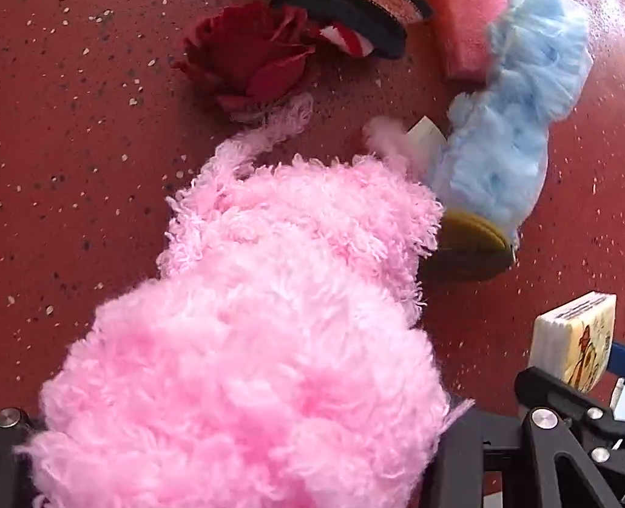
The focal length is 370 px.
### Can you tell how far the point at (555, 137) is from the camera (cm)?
roughly 19.2 centimeters

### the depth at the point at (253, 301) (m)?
roughly 0.069 meters

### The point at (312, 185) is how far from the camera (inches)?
roughly 4.1 inches

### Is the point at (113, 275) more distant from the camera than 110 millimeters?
yes

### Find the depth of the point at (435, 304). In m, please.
roughly 0.182 meters

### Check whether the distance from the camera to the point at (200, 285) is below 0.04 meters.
no

